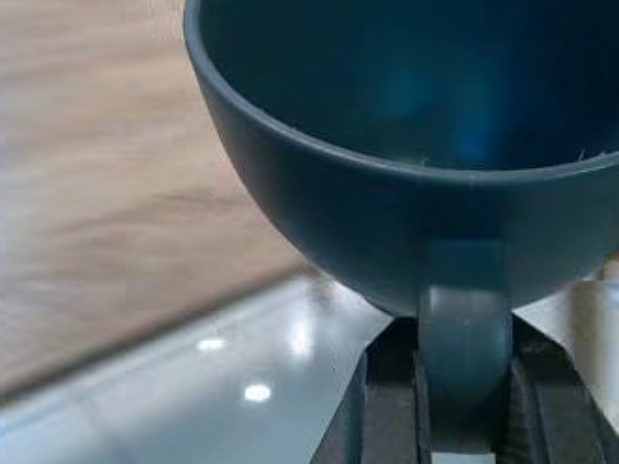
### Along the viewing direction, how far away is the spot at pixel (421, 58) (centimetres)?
roughly 16.9 cm

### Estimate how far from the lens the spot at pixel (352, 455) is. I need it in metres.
roughly 0.076 m

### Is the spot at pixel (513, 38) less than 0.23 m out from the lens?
yes

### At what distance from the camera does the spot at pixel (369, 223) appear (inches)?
roughly 3.9 in

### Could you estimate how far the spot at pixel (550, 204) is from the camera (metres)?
roughly 0.092 m

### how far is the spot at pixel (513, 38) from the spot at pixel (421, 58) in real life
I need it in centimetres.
roughly 2.1 cm

